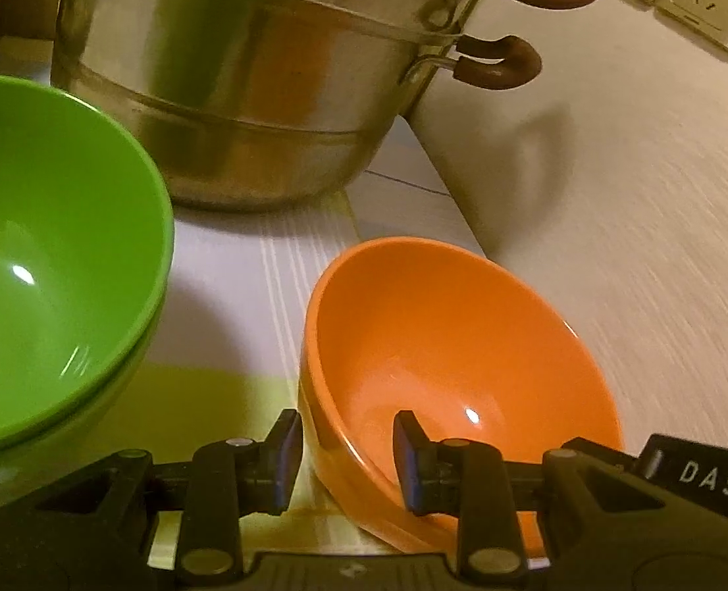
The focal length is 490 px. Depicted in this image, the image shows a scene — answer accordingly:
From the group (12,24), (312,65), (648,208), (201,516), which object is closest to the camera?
(201,516)

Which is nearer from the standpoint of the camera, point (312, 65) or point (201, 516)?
point (201, 516)

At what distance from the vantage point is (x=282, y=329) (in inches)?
10.43

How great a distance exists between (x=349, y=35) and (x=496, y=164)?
0.25 metres

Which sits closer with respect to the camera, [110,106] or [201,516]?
[201,516]

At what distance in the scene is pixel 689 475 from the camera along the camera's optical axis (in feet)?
0.35

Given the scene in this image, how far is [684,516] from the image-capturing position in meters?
0.06

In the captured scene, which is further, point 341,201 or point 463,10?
point 341,201

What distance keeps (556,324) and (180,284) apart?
0.648ft

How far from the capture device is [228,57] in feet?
0.72

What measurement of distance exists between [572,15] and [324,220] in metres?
0.29

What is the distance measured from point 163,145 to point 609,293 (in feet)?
0.99

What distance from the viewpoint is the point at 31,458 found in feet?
0.32

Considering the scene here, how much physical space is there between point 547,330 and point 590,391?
0.04 m

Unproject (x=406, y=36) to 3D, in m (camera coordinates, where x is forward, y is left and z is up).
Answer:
(0.243, -0.024, 0.141)

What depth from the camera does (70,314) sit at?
174 mm

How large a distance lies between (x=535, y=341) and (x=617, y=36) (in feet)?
0.88

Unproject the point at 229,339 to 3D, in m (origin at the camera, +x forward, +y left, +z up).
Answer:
(0.245, 0.068, -0.022)

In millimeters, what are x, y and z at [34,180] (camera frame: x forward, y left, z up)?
(168, 136, 48)

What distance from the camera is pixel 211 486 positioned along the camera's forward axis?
0.08 metres

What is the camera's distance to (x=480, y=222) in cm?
44.5

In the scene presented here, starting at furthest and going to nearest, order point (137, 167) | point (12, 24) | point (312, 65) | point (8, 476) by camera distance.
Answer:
point (12, 24) > point (312, 65) > point (137, 167) > point (8, 476)

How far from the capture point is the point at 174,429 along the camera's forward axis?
19.8 cm
